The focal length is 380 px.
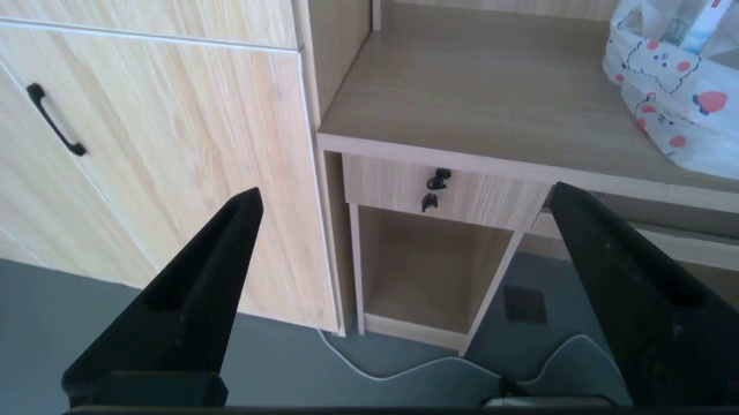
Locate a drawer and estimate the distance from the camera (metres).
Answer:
[497,206], 0.558 metres

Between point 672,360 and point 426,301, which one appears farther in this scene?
point 426,301

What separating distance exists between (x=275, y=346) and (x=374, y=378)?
290 millimetres

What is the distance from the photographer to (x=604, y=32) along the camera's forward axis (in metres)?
0.700

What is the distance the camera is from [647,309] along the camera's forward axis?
3.28 inches

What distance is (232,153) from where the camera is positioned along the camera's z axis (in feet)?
1.888

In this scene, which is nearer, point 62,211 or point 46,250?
point 62,211

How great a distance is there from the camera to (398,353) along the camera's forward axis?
1.047 m

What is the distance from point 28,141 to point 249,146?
0.446 metres

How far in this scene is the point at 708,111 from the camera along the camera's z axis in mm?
433

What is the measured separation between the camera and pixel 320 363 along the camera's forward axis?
1030 mm

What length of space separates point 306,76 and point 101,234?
2.376 feet

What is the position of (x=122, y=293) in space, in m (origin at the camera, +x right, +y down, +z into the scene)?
(-0.742, 0.233, 1.146)

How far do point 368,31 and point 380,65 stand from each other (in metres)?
0.117

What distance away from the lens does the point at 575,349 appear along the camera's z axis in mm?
1044

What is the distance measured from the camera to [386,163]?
0.536m

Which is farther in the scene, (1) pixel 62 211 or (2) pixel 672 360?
(1) pixel 62 211

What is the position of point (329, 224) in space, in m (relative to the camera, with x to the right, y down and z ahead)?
(-0.066, 0.014, 0.666)
